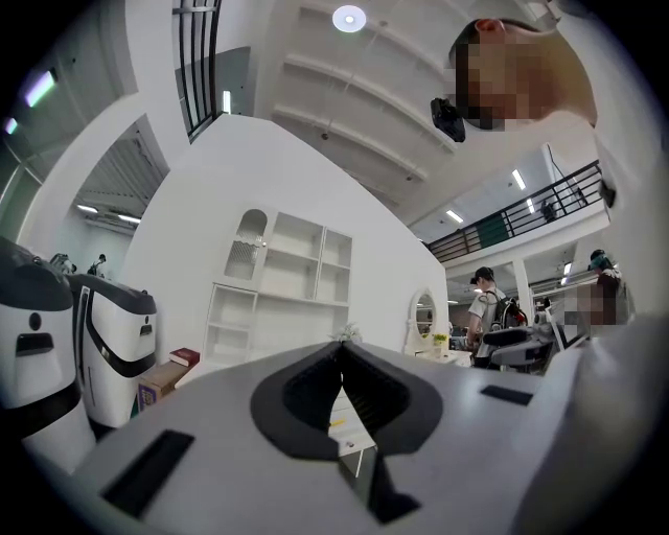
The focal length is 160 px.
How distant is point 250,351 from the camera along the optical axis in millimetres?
1017

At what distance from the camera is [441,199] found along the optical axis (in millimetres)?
4782

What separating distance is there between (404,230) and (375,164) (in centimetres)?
409.6

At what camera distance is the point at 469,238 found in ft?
12.174

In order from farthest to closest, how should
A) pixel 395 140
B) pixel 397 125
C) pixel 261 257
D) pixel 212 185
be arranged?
pixel 395 140 > pixel 397 125 > pixel 212 185 > pixel 261 257

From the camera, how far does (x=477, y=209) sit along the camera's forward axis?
4.624 m

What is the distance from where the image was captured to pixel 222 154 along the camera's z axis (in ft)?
4.389

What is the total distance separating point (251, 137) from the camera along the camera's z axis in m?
1.545

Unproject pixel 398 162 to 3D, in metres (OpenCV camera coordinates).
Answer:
(2.097, -3.540, 4.635)

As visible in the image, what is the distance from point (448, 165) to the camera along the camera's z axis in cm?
434.0

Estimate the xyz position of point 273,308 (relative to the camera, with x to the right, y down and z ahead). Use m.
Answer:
(-0.530, 0.358, 1.229)

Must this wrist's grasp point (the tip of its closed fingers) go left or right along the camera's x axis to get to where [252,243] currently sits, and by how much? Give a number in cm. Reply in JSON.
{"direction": "left", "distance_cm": 58.7}

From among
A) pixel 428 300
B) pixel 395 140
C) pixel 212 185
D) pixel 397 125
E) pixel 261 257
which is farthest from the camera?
pixel 395 140

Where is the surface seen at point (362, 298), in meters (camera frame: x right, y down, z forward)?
(0.248, 0.327, 1.548)

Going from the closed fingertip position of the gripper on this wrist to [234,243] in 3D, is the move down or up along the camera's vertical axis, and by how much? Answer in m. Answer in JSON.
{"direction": "up", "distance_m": 0.200}

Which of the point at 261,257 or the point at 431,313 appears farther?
the point at 431,313

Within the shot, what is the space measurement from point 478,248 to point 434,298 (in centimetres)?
301.9

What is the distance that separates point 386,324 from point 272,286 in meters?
1.205

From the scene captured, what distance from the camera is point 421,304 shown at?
1.999 metres

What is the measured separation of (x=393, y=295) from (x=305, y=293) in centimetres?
101.0

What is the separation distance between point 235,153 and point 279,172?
0.613m

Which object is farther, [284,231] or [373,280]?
[373,280]

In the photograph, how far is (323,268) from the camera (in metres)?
1.360

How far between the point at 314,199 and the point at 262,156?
841mm

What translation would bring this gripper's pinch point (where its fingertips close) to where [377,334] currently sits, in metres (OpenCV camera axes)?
(0.407, 0.658, 1.405)

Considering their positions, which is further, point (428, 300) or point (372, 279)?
point (428, 300)

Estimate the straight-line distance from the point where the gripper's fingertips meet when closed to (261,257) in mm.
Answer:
1041
